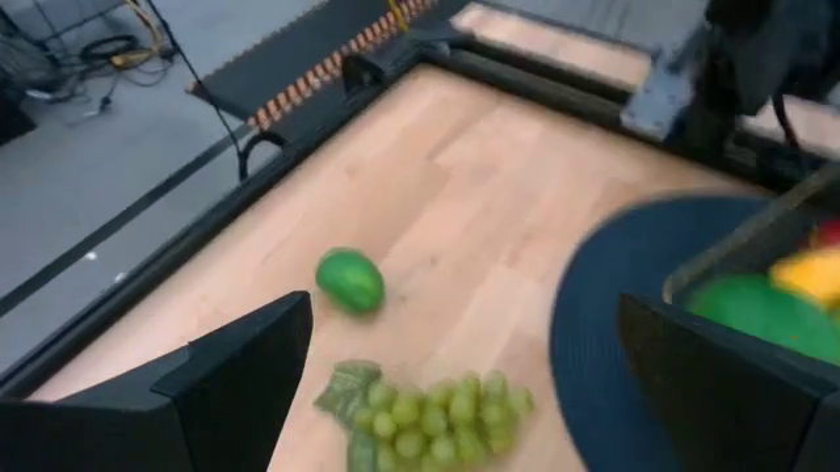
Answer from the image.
The gap between the jaw tips and the green lime seen at [348, 277] is about 10 inches.
